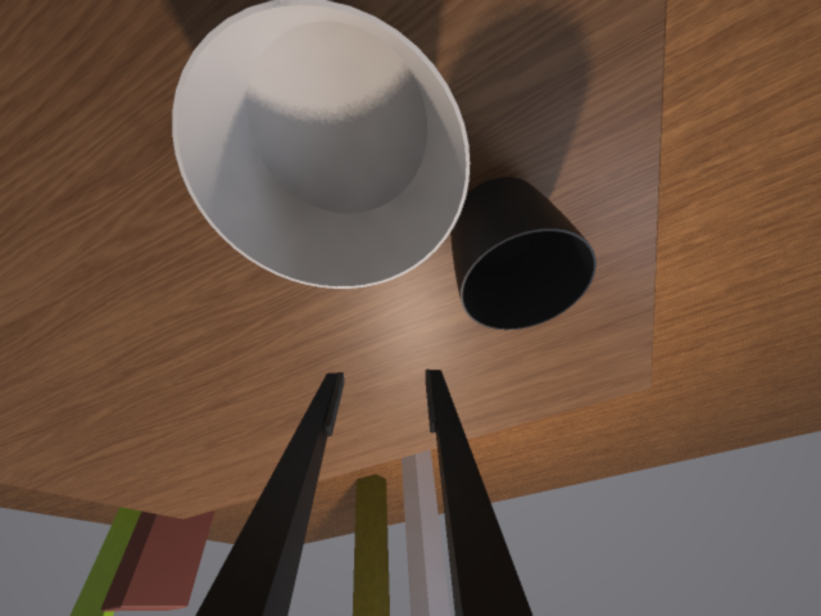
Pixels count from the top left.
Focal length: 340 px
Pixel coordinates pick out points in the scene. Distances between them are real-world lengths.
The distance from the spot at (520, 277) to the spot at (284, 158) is 0.207 m.
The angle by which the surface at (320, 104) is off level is 0 degrees.
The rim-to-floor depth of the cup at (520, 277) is 0.074 m.
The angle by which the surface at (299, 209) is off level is 80 degrees.
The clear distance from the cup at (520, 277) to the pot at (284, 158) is 0.024 m.
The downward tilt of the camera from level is 44 degrees.
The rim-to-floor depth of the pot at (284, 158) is 0.074 m.
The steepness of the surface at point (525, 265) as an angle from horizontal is 84 degrees.
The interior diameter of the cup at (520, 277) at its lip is 0.089 m.
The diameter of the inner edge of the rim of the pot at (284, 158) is 0.140 m.
